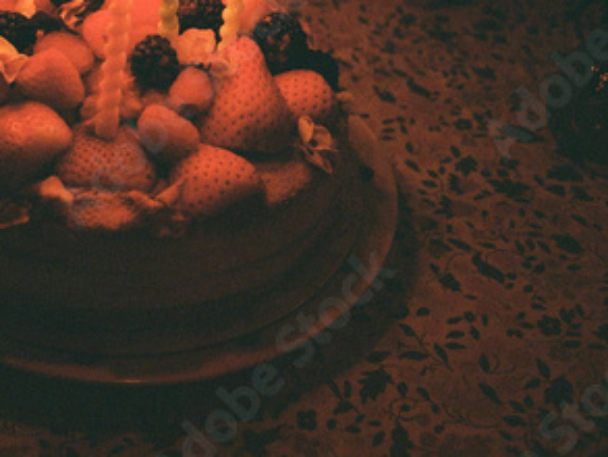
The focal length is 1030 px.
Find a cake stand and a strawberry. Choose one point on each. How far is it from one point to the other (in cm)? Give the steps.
Cake stand: at (187, 343), depth ≈ 46.2 cm
Strawberry: at (247, 104), depth ≈ 46.2 cm
Offset across the image ≈ 11.0 cm
Depth offset = 46.2 - 46.2 = 0.0 cm
Straight-line distance = √(offset across the image² + depth offset²) = √(11.0² + 0.0²) = 11.0 cm
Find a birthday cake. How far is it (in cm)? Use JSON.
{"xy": [137, 190], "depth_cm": 44.4}
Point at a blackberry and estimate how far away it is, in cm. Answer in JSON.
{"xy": [1, 28], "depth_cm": 47.8}
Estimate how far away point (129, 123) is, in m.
0.468
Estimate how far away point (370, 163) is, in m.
0.558
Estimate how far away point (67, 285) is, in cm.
45.1
